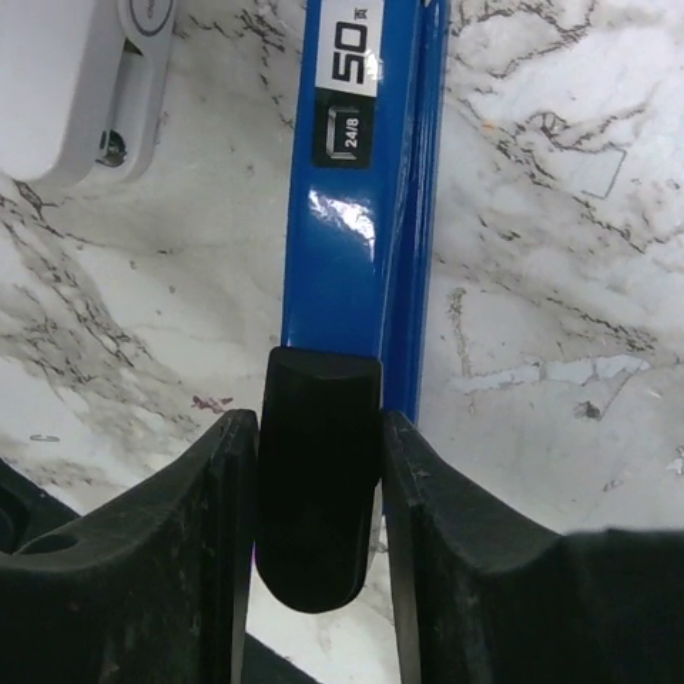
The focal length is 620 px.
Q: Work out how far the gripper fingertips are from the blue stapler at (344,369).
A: The gap is 2.4 centimeters.
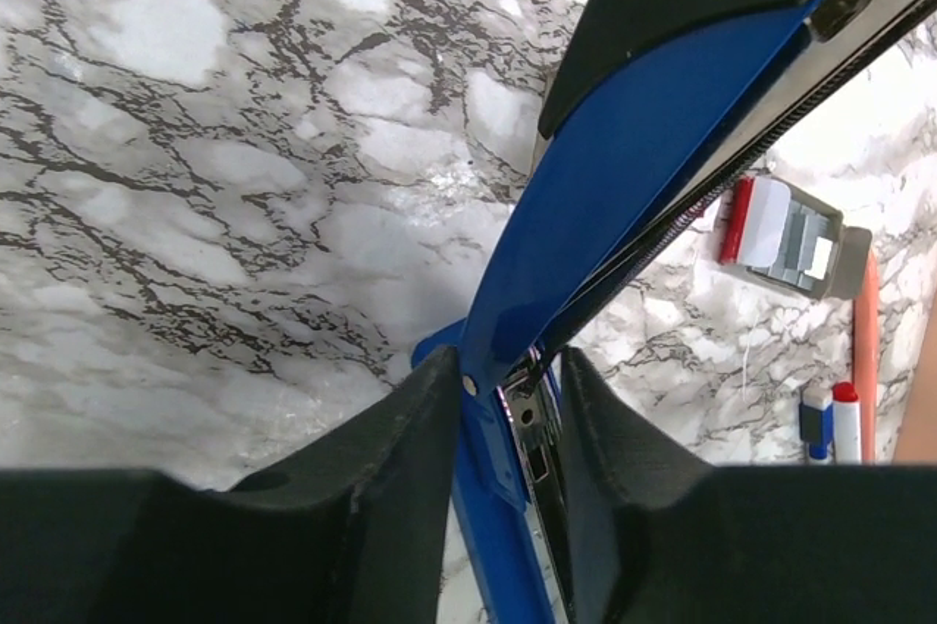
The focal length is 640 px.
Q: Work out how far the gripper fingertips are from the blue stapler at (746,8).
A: The gap is 10.0 centimeters.
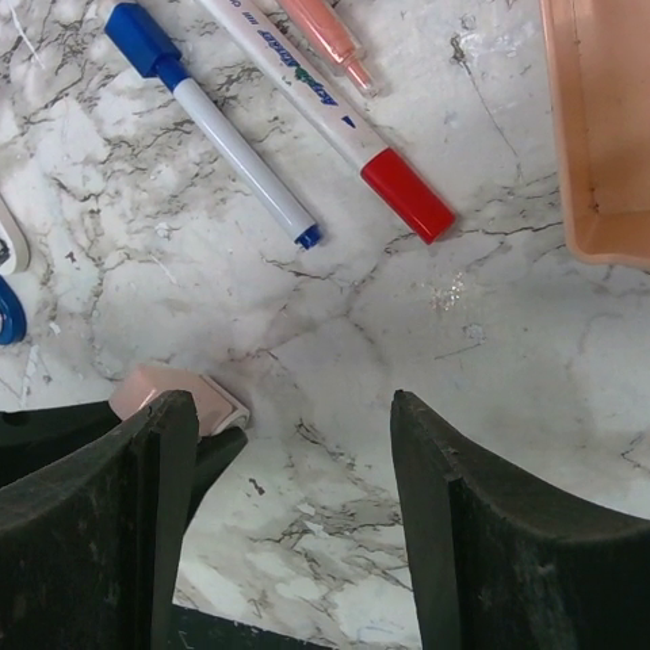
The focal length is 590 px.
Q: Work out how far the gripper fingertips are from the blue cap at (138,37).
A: The gap is 13.7 centimeters.
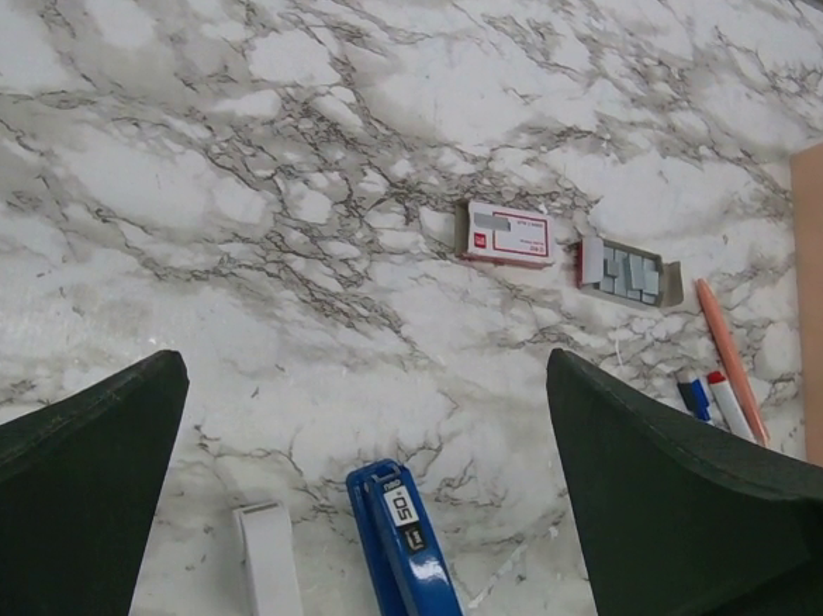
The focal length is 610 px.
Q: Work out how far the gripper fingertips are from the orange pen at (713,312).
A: The gap is 42.2 centimeters.
